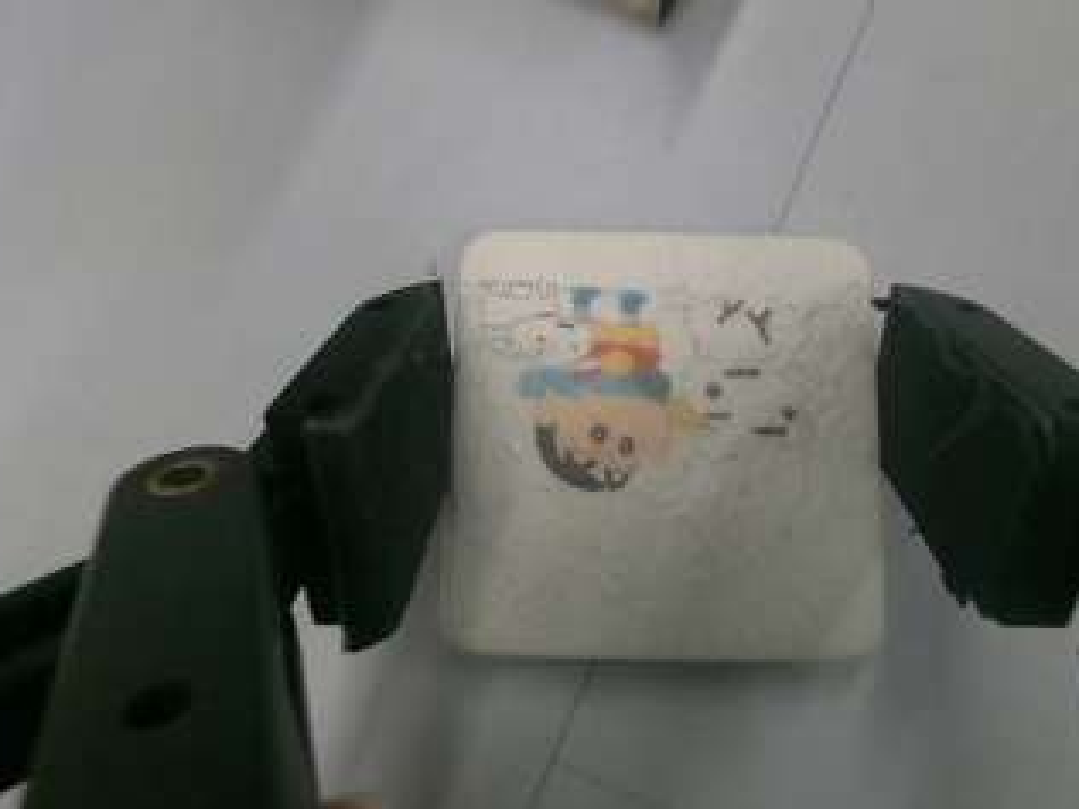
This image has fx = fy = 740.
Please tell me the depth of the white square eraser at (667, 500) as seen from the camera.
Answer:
88 millimetres
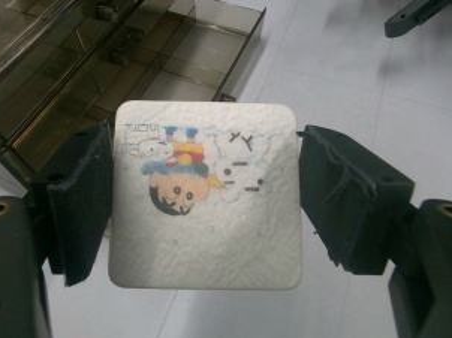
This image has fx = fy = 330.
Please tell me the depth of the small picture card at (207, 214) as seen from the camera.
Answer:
87 millimetres
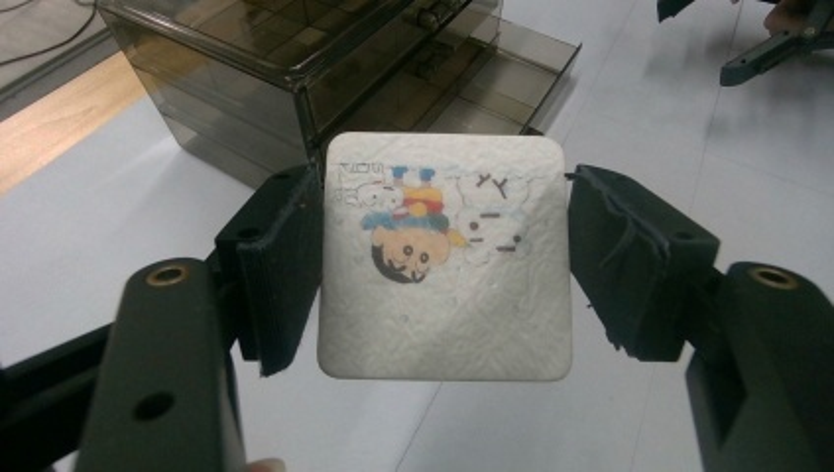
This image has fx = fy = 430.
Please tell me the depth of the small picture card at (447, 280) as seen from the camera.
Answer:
86 millimetres
